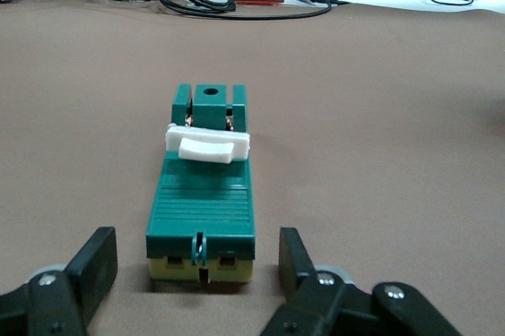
The physical length of the smooth white plastic slider at 196,143 comes to roughly four centimetres.
The depth at the smooth white plastic slider at 196,143 is fifteen centimetres.
